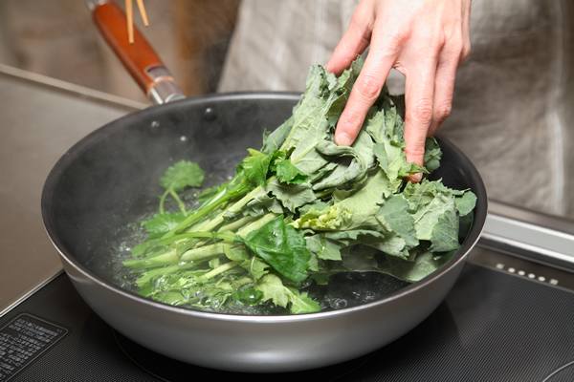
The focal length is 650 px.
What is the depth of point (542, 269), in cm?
42.7
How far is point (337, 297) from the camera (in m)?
0.386
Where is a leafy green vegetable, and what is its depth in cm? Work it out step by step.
Location: (304, 213)
Edge pixels: (132, 267), (439, 161)
Span in pixels = √((439 − 132)² + (267 − 161)²) = 325 px
Physical span ≈ 18.7 cm
Distance = focal length × physical span / span in pixels = 650 × 18.7 / 325 = 37.4 cm
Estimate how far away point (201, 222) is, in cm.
41.2
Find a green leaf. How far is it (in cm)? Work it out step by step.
Location: (280, 248)
Edge pixels: (257, 229), (307, 274)
Span in pixels = √((307 − 257)² + (274 − 229)²) = 67 px
Physical span ≈ 3.6 cm
Distance = focal length × physical span / span in pixels = 650 × 3.6 / 67 = 34.9 cm
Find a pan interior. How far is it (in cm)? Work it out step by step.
Location: (165, 139)
Edge pixels: (47, 181), (483, 193)
Span in pixels = √((483 − 47)² + (193 − 181)²) = 436 px
Physical span ≈ 30.0 cm
Distance = focal length × physical span / span in pixels = 650 × 30.0 / 436 = 44.7 cm
